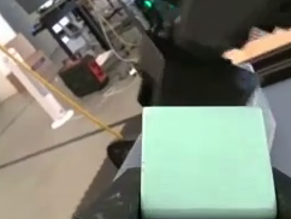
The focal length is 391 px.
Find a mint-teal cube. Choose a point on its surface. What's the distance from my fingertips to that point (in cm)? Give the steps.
Where the fingertips would meet: pixel (200, 193), depth ≈ 11.0 cm
Mint-teal cube: pixel (206, 181), depth ≈ 9.0 cm
Forward = object depth - fingertip depth = 9.0 - 11.0 = -2.0 cm
Right of the fingertips ≈ 0.0 cm
Down from the fingertips ≈ -0.6 cm
Total distance = sqrt(forward^2 + right^2 + down^2) = sqrt((-2.0)^2 + 0.0^2 + (-0.6)^2) = 2.1 cm
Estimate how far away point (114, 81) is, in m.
4.176
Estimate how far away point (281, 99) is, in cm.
51.3
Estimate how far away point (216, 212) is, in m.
0.086
